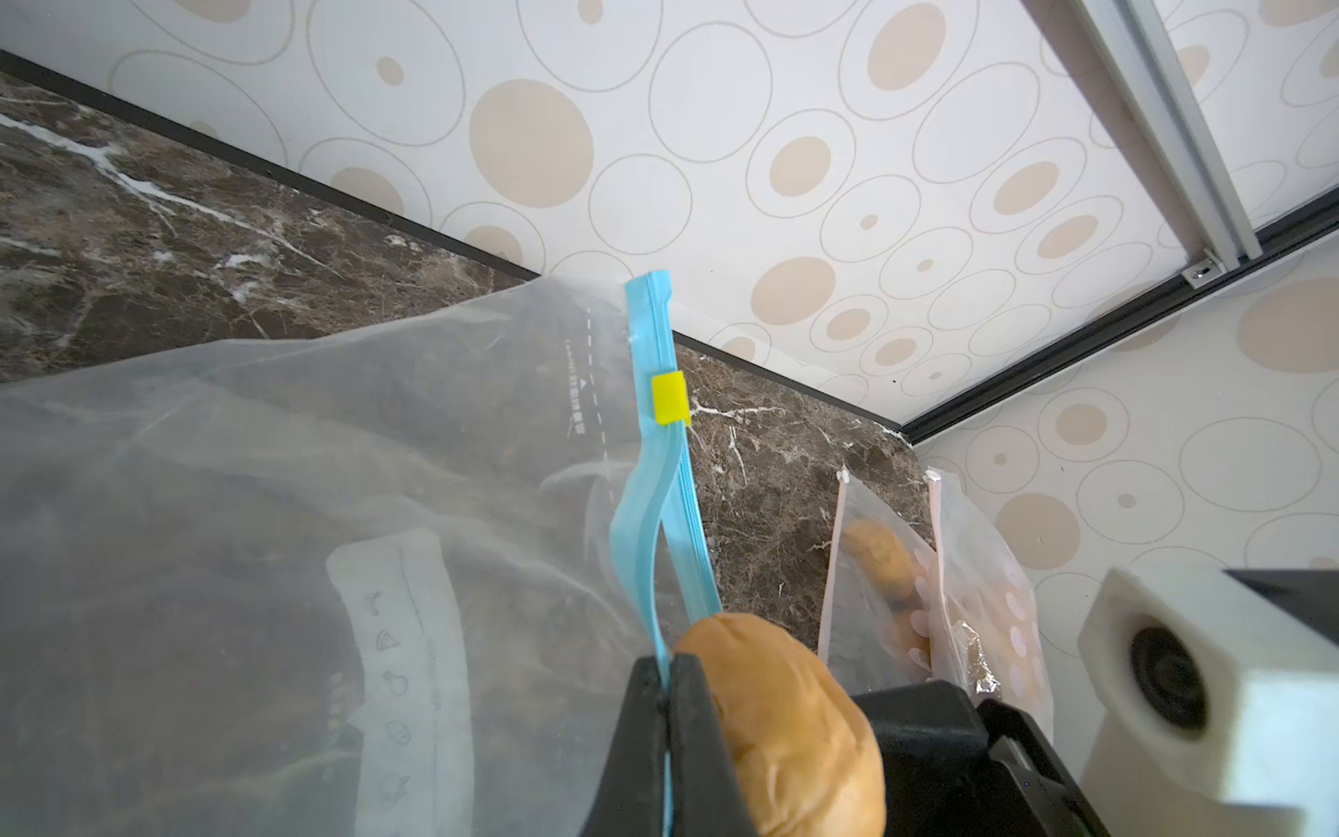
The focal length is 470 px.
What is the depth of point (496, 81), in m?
0.37
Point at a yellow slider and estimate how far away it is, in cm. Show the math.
Position in the image: (669, 397)
Opposite edges: (667, 373), (674, 423)
Size in the image = √((674 - 667)² + (423 - 373)²) = 50 px
Physical size ≈ 1.3 cm
Depth = focal length × physical size / size in the image = 470 × 1.3 / 50 = 12.2 cm
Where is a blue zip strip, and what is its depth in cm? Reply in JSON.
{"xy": [652, 464], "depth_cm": 12.8}
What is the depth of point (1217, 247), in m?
0.54
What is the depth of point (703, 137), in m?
0.42
